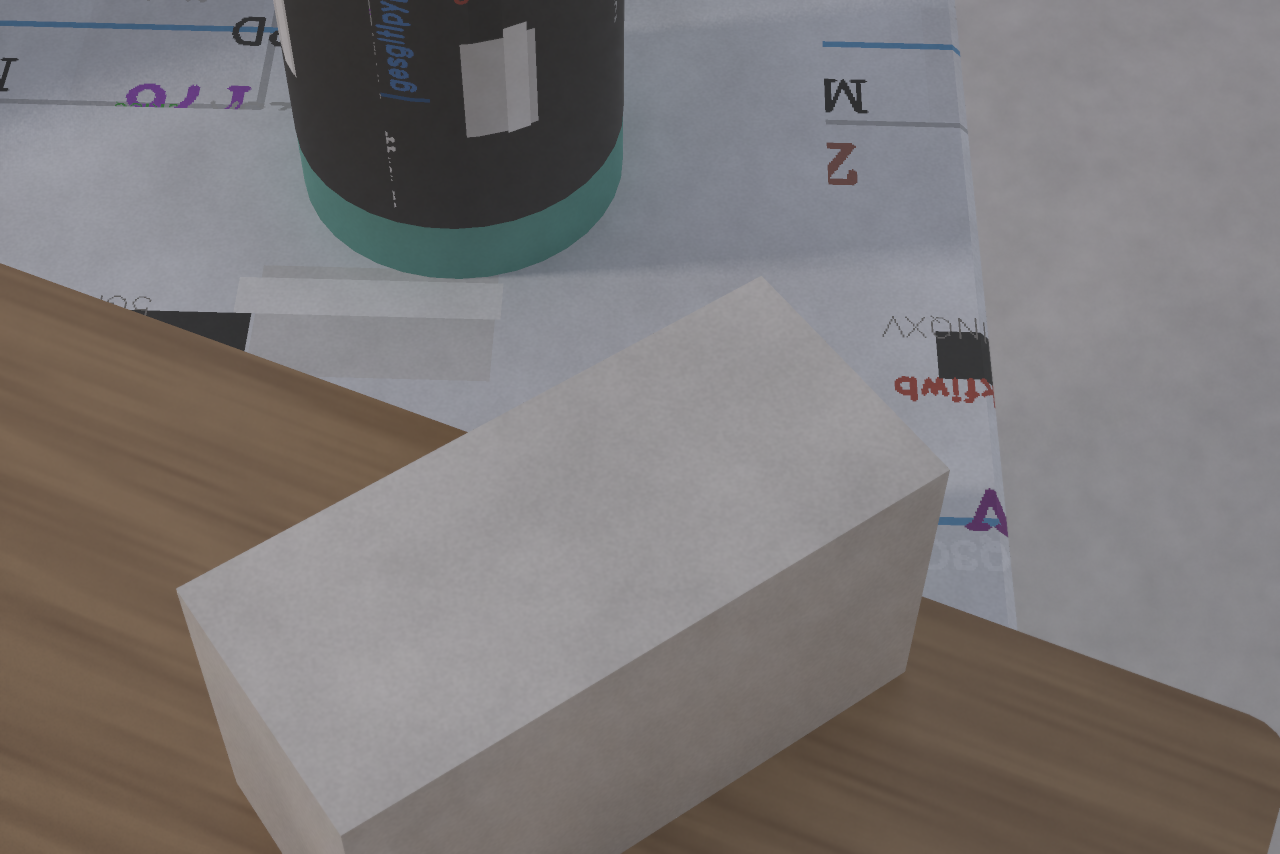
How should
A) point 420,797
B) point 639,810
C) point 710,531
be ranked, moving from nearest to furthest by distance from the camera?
point 420,797
point 710,531
point 639,810

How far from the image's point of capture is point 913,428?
39.5 cm

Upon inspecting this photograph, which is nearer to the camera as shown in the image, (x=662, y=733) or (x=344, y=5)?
(x=662, y=733)

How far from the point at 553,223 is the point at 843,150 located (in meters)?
0.069

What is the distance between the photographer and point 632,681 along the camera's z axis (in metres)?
0.297

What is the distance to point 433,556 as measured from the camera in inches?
11.93

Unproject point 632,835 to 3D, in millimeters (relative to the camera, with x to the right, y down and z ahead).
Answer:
(-1, 67, 338)

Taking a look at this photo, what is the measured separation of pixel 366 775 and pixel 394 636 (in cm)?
2.2

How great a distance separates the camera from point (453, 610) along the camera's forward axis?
297 millimetres

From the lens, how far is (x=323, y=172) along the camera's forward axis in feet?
1.341

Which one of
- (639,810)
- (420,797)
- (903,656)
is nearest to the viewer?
(420,797)

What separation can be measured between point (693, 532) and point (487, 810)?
0.166 ft

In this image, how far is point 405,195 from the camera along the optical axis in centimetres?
39.9

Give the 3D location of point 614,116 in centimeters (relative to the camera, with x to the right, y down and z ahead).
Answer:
(-0.5, -6.2, 41.2)

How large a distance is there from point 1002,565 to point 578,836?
0.100 m

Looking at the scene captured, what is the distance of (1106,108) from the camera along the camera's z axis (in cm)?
157.8

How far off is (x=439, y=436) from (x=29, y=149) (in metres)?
0.119

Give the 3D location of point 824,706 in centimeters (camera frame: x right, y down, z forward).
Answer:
(3.1, 4.8, 35.0)

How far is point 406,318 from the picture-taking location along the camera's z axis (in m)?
0.410

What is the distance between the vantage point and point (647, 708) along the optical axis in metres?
0.307

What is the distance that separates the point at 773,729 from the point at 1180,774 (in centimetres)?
7.1

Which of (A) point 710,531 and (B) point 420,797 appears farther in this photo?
(A) point 710,531

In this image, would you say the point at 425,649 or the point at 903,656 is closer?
the point at 425,649
